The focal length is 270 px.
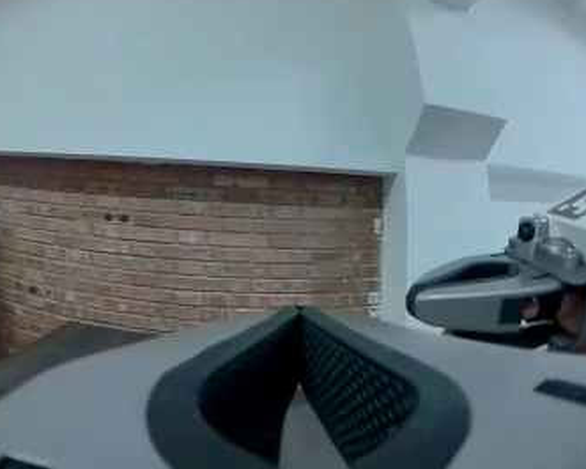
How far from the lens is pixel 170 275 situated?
39.33 inches

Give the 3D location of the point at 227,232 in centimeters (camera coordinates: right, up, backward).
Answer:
(-25.0, 0.3, -101.8)

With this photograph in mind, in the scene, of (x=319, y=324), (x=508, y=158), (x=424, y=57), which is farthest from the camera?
(x=508, y=158)

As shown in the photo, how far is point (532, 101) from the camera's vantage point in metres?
1.02

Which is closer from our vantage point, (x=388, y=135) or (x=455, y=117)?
(x=455, y=117)

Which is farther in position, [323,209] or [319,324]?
[323,209]

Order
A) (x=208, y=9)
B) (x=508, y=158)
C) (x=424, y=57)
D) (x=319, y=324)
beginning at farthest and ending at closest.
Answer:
(x=508, y=158)
(x=208, y=9)
(x=424, y=57)
(x=319, y=324)

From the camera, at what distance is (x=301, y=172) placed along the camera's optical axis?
41.00 inches

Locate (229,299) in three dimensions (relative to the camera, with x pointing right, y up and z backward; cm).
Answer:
(-24.3, -25.7, -103.5)

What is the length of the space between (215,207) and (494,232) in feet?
4.18

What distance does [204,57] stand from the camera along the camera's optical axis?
83.4 centimetres

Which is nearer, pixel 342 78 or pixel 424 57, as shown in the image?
pixel 424 57

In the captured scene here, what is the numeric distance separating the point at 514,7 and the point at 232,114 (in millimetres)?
1932

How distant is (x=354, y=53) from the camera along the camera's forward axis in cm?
91.4

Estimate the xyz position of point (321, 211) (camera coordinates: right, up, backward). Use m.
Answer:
(0.113, 0.090, -1.062)

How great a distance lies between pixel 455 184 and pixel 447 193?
0.06 meters

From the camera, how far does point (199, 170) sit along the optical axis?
0.99 meters

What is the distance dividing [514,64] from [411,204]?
1.10m

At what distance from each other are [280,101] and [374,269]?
77.0cm

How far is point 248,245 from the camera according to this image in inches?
40.66

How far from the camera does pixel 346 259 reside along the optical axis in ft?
3.56

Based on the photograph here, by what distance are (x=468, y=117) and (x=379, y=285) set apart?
744mm

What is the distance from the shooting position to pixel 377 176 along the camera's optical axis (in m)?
1.01
